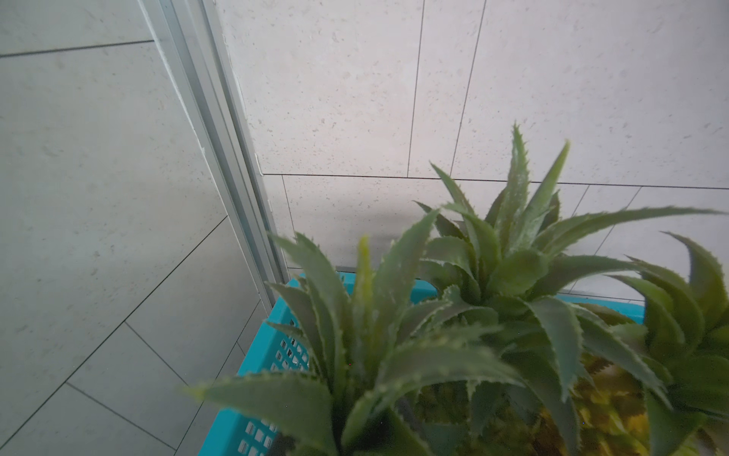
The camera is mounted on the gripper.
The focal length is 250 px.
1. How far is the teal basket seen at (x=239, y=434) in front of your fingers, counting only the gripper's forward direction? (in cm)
3.6 centimetres
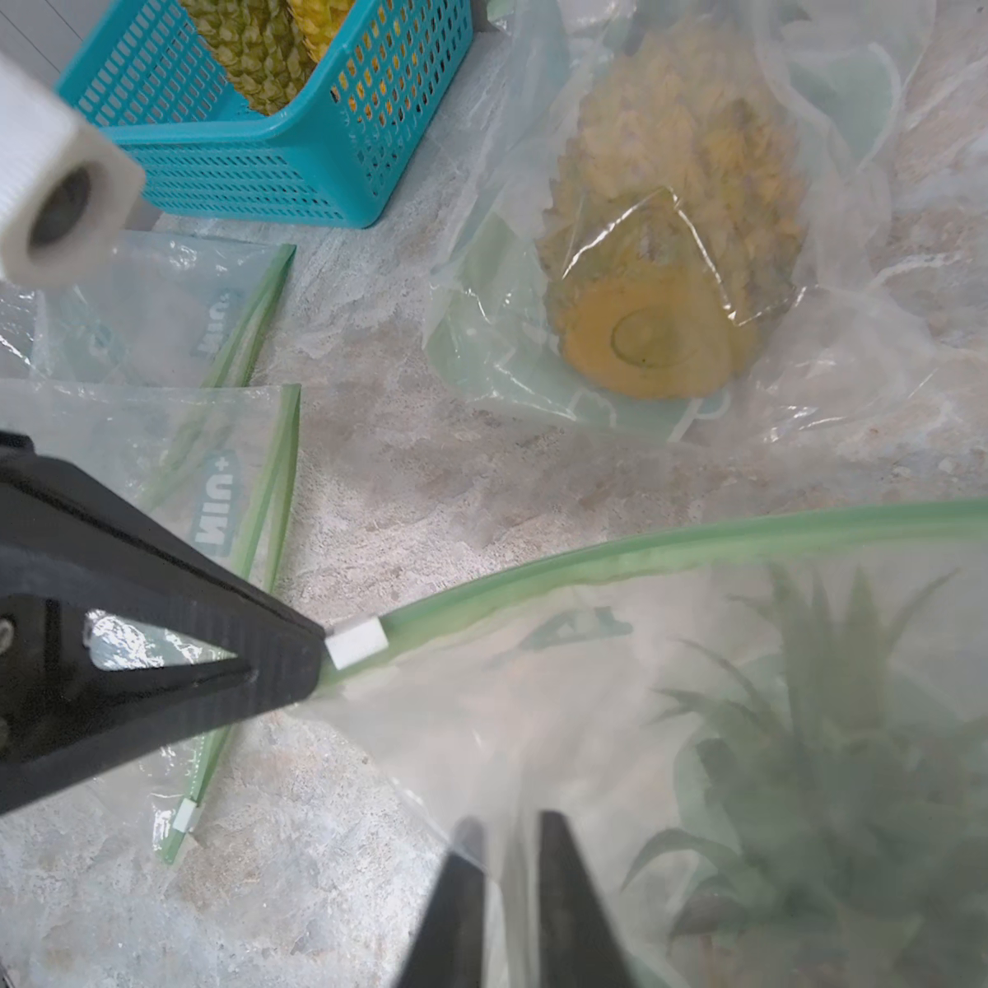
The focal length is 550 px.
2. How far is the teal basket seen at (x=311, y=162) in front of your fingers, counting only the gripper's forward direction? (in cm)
35.9 centimetres
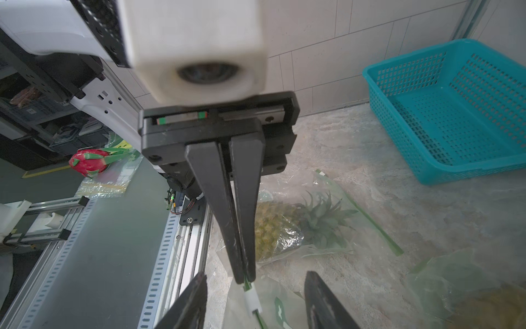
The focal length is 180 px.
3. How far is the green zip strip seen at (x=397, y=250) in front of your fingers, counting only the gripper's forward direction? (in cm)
20.2 centimetres
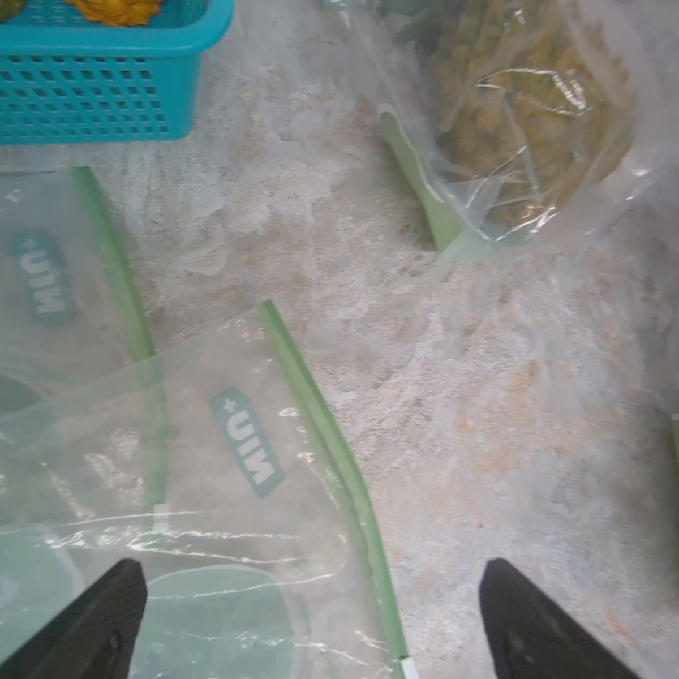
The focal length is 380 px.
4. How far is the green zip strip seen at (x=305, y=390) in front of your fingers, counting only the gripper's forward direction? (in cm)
16.5 centimetres
